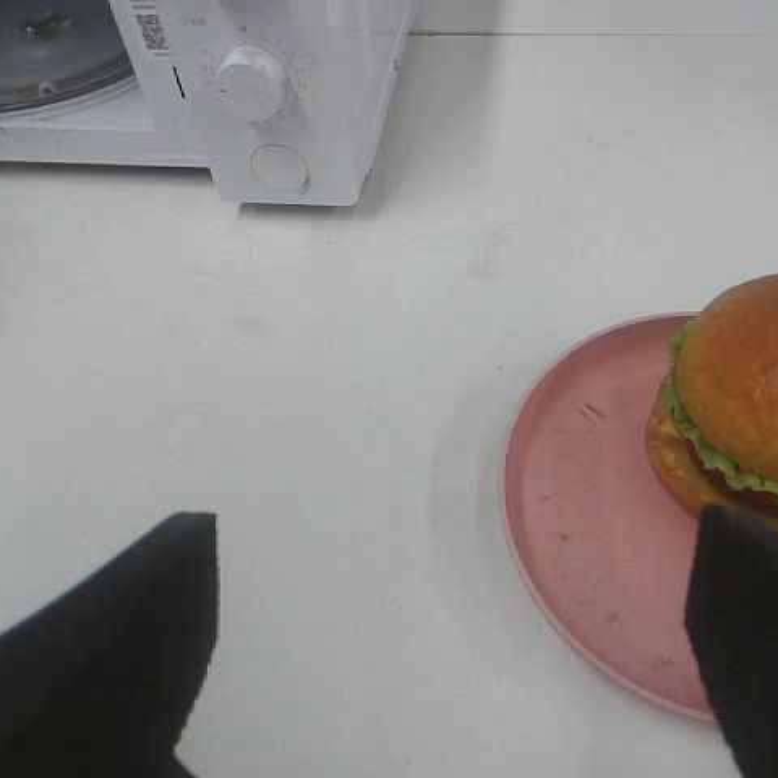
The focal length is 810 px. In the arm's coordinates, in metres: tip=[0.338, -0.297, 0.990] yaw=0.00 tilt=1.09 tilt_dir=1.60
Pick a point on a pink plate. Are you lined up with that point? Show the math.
Pink plate: at (600, 538)
Spot straight below the gripper: below the image
Error right in the image ≈ 0.064 m
Error up in the image ≈ 0.133 m
Image right, in the arm's axes = (cos(yaw), sin(yaw)) = (cos(0.00), sin(0.00)) = (1.000, 0.000)
Image up, in the arm's axes = (-sin(yaw), cos(yaw)) = (0.000, 1.000)
Move = error right * image right + error up * image up = 0.064 * (1.000, 0.000) + 0.133 * (0.000, 1.000) = (0.064, 0.133) m
Target = tip + move = (0.338, -0.297) + (0.064, 0.133) = (0.402, -0.164) m
Distance to move = sqrt(0.064^2 + 0.133^2) = 0.148 m
Lined up (within 0.02 m)? 0.148 >= 0.02, so no
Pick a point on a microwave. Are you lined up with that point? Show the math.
Microwave: at (265, 93)
Spot straight below the gripper: below the image
Error right in the image ≈ -0.103 m
Error up in the image ≈ 0.347 m
Image right, in the arm's axes = (cos(yaw), sin(yaw)) = (cos(0.00), sin(0.00)) = (1.000, 0.000)
Image up, in the arm's axes = (-sin(yaw), cos(yaw)) = (0.000, 1.000)
Move = error right * image right + error up * image up = -0.103 * (1.000, 0.000) + 0.347 * (0.000, 1.000) = (-0.103, 0.347) m
Target = tip + move = (0.338, -0.297) + (-0.103, 0.347) = (0.235, 0.050) m
Distance to move = sqrt((-0.103)^2 + 0.347^2) = 0.362 m
Lined up (within 0.02 m)? 0.362 >= 0.02, so no
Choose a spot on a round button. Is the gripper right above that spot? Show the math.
Round button: at (279, 166)
Spot straight below the gripper: below the image
Error right in the image ≈ -0.109 m
Error up in the image ≈ 0.366 m
Image right, in the arm's axes = (cos(yaw), sin(yaw)) = (cos(0.00), sin(0.00)) = (1.000, 0.000)
Image up, in the arm's axes = (-sin(yaw), cos(yaw)) = (0.000, 1.000)
Move = error right * image right + error up * image up = -0.109 * (1.000, 0.000) + 0.366 * (0.000, 1.000) = (-0.109, 0.366) m
Target = tip + move = (0.338, -0.297) + (-0.109, 0.366) = (0.229, 0.069) m
Distance to move = sqrt((-0.109)^2 + 0.366^2) = 0.382 m
Lined up (within 0.02 m)? 0.382 >= 0.02, so no
